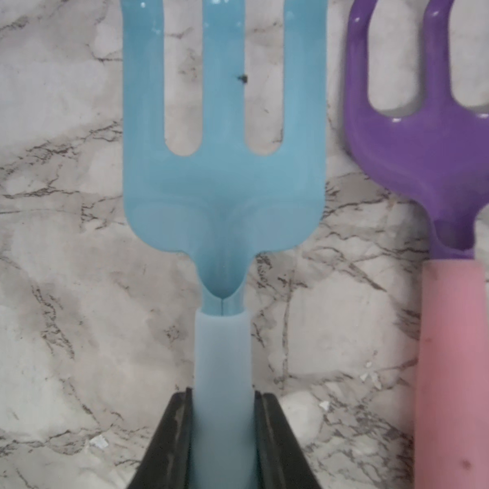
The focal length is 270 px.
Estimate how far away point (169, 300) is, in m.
0.130
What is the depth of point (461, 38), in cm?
11.4
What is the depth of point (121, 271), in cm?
13.6
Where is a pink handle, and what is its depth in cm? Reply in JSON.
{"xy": [460, 459], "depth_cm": 8.9}
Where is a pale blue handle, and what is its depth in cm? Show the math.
Location: (224, 428)
Edge pixels: (192, 399), (253, 399)
Apparent span = 253 − 192 = 61 px
Physical span ≈ 1.8 cm
Distance from the camera = focal length × physical span ÷ apparent span = 270 × 1.8 ÷ 61 = 8.0 cm
